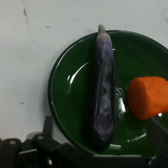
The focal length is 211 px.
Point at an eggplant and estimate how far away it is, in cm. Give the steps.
Pixel: (104, 91)
Endpoints: (102, 148), (107, 33)
Span in the image = √((107 - 102)² + (148 - 33)²) = 115 px
Physical span ≈ 18.0 cm
Depth = focal length · physical span / span in the image = 211 · 18.0 / 115 = 33.0 cm
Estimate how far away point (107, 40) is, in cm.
34.1
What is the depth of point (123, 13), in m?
0.426
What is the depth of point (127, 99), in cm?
35.2
